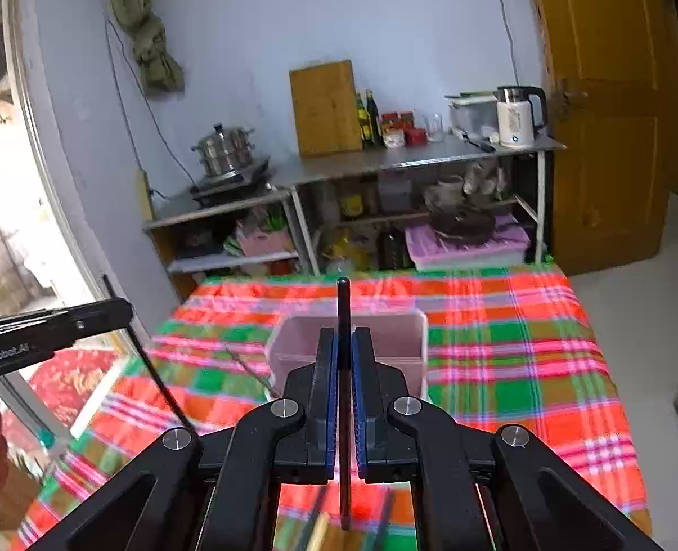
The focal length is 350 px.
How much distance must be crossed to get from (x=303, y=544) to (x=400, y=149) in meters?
1.437

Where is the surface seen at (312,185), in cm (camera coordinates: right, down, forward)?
(-12.5, -42.1, 158.7)

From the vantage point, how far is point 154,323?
58.81 inches

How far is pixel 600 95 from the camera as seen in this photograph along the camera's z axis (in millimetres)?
1025

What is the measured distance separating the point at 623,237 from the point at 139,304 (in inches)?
96.11

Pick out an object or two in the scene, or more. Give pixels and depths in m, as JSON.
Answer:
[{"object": "black chopstick", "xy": [343, 296], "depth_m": 0.116}, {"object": "thin utensil", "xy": [247, 367], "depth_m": 0.492}]

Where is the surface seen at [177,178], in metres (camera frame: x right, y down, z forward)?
(-0.874, -0.510, 1.673)

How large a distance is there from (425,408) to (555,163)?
5.088 feet

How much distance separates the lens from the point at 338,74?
4.639 feet

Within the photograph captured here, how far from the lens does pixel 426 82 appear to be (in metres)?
1.431

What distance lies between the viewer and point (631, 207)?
127.8 cm

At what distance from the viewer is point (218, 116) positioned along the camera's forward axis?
63.61 inches

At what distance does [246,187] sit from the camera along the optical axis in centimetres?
139.6

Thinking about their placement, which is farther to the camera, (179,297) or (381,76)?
(179,297)

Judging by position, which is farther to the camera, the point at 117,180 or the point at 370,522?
the point at 117,180

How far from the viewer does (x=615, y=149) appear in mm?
1138

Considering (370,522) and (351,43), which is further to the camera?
(351,43)

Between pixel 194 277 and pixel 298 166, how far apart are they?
80.3 centimetres
